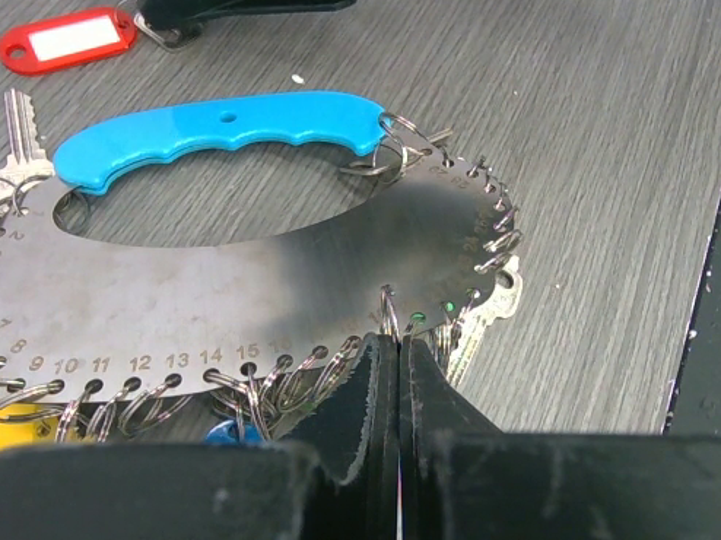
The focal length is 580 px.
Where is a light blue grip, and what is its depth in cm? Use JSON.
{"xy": [118, 145], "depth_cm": 19.4}
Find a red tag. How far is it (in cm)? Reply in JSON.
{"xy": [37, 48], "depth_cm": 21.0}
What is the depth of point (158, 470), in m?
0.033
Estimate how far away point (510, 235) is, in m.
0.197
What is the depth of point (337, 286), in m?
0.180
